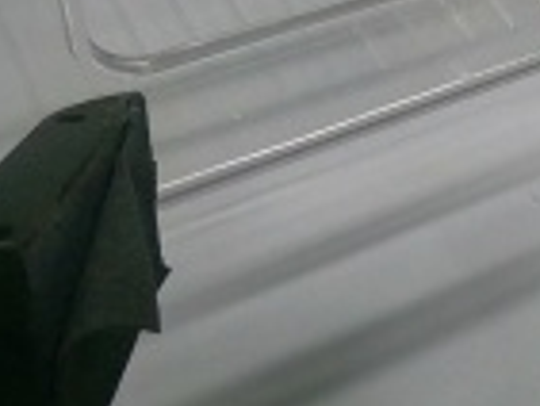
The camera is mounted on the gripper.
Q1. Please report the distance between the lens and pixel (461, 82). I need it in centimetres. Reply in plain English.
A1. From where the picture was taken, pixel (461, 82) is about 16.7 centimetres away.

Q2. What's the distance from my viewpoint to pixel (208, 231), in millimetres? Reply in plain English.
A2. The distance between the lens and pixel (208, 231) is 150 millimetres.

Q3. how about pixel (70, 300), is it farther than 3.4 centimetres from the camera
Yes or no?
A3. Yes.

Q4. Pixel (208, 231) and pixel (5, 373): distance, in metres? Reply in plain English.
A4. A straight line from pixel (208, 231) to pixel (5, 373) would be 0.074 metres long.

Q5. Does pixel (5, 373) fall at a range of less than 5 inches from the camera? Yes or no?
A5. Yes.

